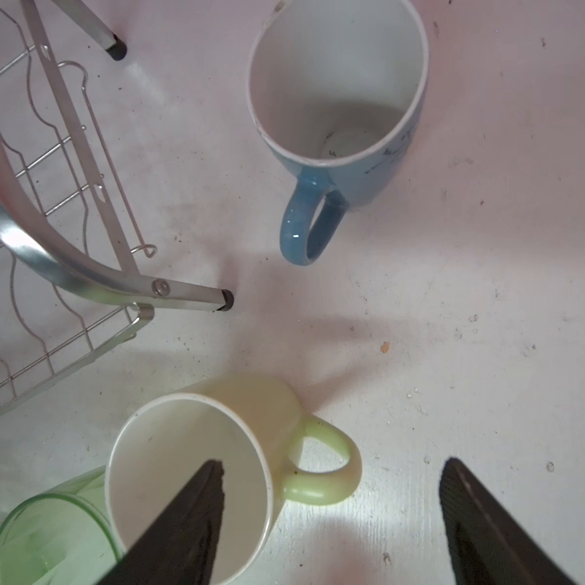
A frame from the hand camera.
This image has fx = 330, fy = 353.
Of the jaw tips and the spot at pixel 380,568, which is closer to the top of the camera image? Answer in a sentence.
The jaw tips are nearer the top of the camera image than the spot at pixel 380,568.
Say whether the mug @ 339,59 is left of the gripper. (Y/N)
N
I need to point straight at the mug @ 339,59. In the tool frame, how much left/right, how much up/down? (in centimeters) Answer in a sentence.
To center the mug @ 339,59 on the tool axis, the gripper moves 1.0 cm right and 11.2 cm up.
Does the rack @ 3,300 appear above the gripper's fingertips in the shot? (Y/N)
Y.
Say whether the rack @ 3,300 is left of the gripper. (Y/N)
Y
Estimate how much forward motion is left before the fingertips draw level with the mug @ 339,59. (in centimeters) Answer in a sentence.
The mug @ 339,59 lies ahead of the gripper tips, along the gripper axis, by 15.0 cm.
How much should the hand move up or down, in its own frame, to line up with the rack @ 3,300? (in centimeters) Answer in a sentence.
The gripper's vertical error to the rack @ 3,300, expressed in its own frame, is 5.3 cm down.
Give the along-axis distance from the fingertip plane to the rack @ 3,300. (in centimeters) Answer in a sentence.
Measured along the approach axis, the fingertips are short of the rack @ 3,300 by 20.2 cm.
